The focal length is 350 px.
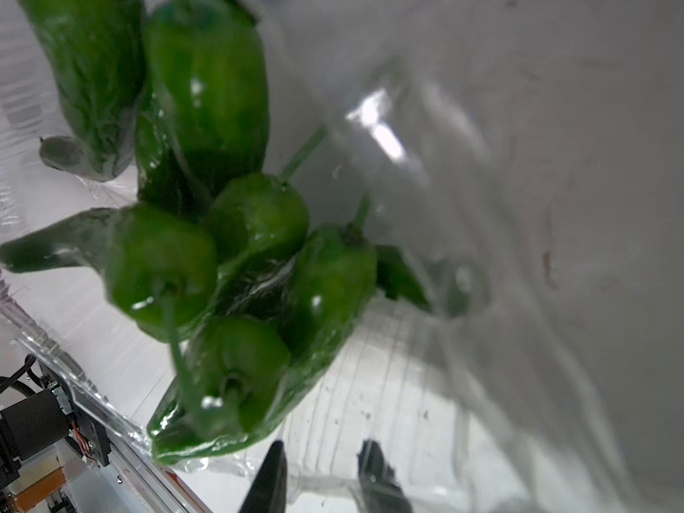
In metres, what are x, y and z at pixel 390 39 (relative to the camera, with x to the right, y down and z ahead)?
(0.011, -0.049, 0.085)

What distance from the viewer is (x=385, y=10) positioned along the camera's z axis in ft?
0.274

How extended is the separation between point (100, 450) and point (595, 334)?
1.632ft

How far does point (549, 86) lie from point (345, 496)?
159mm

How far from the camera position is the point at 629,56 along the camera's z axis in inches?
2.53

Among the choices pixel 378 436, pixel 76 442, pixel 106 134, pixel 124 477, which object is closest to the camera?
pixel 106 134

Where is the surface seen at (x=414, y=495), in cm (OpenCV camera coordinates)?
(2.6, 8.1, 12.6)

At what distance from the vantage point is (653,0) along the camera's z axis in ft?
0.200

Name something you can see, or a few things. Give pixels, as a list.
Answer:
- peppers (234, 255)

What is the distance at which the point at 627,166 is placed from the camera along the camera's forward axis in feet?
0.225

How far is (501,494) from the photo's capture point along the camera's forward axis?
10.6 centimetres

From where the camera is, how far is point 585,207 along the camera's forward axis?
0.074 meters

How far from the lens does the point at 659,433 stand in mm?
79

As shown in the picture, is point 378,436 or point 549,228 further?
point 378,436

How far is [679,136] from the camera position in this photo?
0.209 ft

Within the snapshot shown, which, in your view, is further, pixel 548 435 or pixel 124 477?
pixel 124 477

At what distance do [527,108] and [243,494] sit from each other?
0.805 ft
